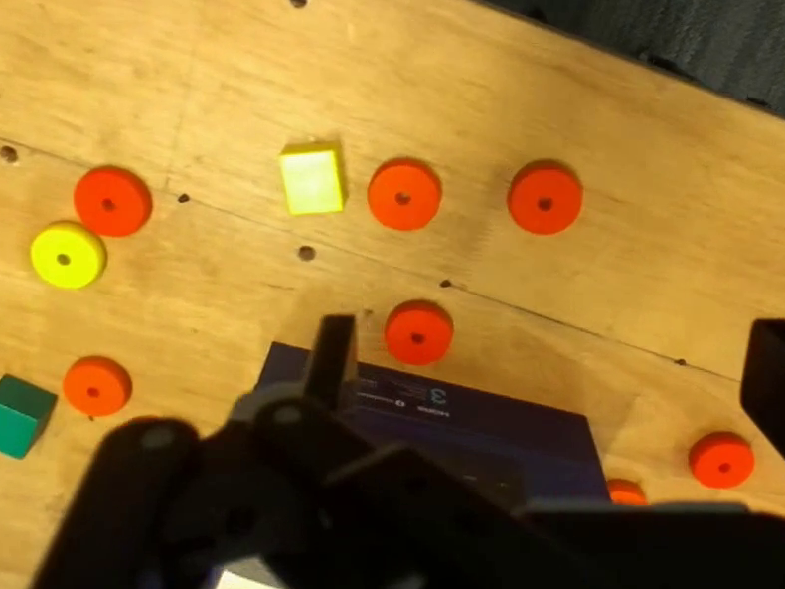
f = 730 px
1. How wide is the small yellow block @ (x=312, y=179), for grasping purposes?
1.1 inches.
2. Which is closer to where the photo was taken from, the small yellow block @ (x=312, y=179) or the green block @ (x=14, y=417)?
The small yellow block.
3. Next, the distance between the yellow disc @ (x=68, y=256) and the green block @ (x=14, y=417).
4.2 inches.
